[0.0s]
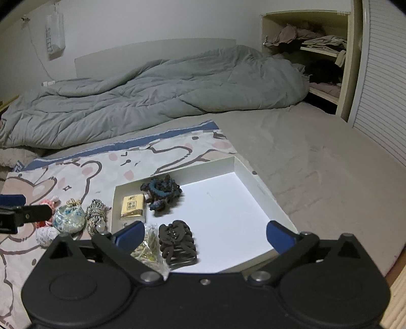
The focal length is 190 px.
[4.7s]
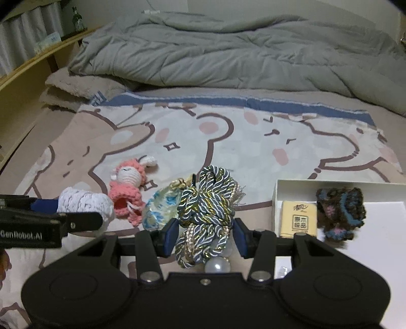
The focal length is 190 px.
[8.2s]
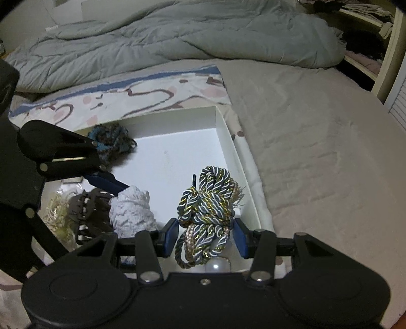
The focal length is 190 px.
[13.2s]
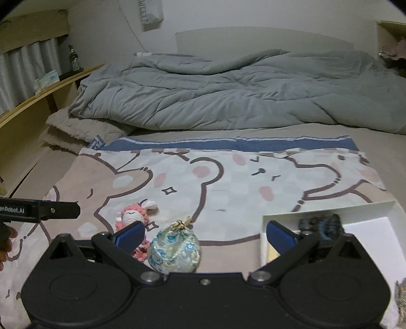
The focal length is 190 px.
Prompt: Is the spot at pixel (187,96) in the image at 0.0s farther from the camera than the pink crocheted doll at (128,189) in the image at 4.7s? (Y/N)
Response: Y

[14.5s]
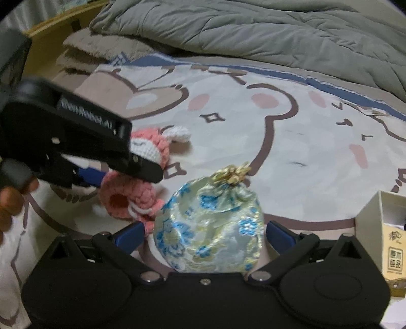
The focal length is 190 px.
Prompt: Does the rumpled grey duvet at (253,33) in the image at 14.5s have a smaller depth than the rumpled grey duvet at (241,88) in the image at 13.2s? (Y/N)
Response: Y

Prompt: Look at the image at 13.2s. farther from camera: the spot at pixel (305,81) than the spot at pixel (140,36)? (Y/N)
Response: N

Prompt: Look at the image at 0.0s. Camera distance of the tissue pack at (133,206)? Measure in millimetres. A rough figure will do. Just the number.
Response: 391

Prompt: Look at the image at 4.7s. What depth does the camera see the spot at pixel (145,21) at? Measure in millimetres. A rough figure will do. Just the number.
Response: 632

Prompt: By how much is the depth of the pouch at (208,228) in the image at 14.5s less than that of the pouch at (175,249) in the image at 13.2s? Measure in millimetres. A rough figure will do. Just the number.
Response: 160

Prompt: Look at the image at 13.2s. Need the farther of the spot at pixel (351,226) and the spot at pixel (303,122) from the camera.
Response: spot at pixel (303,122)

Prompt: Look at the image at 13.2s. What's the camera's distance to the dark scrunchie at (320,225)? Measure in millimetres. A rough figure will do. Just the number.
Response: 244

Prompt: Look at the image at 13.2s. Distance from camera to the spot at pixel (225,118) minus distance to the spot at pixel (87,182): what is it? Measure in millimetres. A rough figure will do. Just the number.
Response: 163

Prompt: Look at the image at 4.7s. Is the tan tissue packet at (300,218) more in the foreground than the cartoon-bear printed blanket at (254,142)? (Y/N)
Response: Y

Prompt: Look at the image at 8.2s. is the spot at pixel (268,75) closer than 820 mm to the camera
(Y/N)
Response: Y

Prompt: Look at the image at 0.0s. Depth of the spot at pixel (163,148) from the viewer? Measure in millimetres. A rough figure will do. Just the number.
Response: 614

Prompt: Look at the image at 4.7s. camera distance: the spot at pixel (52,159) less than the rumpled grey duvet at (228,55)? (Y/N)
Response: Y

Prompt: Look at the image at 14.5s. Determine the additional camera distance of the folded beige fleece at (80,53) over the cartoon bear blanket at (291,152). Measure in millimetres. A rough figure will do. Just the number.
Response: 265

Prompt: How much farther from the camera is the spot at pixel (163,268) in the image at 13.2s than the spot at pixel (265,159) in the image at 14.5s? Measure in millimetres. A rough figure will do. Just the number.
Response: 56

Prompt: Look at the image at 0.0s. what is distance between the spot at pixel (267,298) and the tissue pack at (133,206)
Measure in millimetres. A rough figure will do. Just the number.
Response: 394

